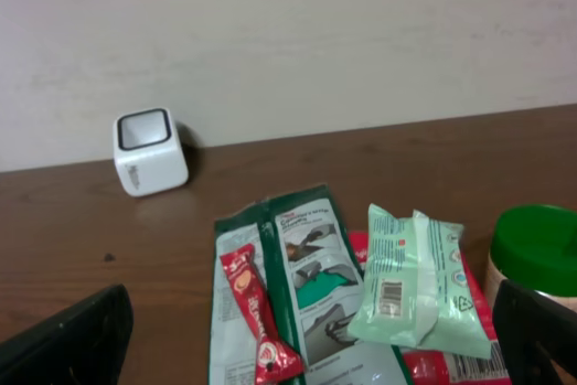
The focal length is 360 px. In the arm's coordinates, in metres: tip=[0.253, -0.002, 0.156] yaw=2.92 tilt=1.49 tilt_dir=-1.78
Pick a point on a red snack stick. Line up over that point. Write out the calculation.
Red snack stick: pixel (280, 366)
Going straight down, the gripper lands: below the picture
Gap right in the picture ~ -0.038 m
Gap up in the picture ~ 0.077 m
Picture right, in the arm's axes = (cos(yaw), sin(yaw)) = (cos(2.92), sin(2.92)) = (-0.976, 0.220)
Picture up, in the arm's axes = (-sin(yaw), cos(yaw)) = (-0.220, -0.976)
Move = gap right * picture right + gap up * picture up = -0.038 * (-0.976, 0.220) + 0.077 * (-0.220, -0.976) = (0.020, -0.084) m
Goal = tip + move = (0.253, -0.002) + (0.020, -0.084) = (0.273, -0.086) m
Length of the move = sqrt(0.020**2 + (-0.084)**2) = 0.086 m
Lined up before moving (within 0.02 m)? 0.086 >= 0.02, so no
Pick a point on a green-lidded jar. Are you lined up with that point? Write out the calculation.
Green-lidded jar: pixel (552, 248)
Going straight down, the gripper lands: below the picture
Gap right in the picture ~ 0.139 m
Gap up in the picture ~ 0.109 m
Picture right, in the arm's axes = (cos(yaw), sin(yaw)) = (cos(2.92), sin(2.92)) = (-0.976, 0.220)
Picture up, in the arm's axes = (-sin(yaw), cos(yaw)) = (-0.220, -0.976)
Move = gap right * picture right + gap up * picture up = 0.139 * (-0.976, 0.220) + 0.109 * (-0.220, -0.976) = (-0.160, -0.076) m
Goal = tip + move = (0.253, -0.002) + (-0.160, -0.076) = (0.093, -0.078) m
Length of the move = sqrt((-0.160)**2 + (-0.076)**2) = 0.177 m
Lined up (within 0.02 m)? 0.177 >= 0.02, so no
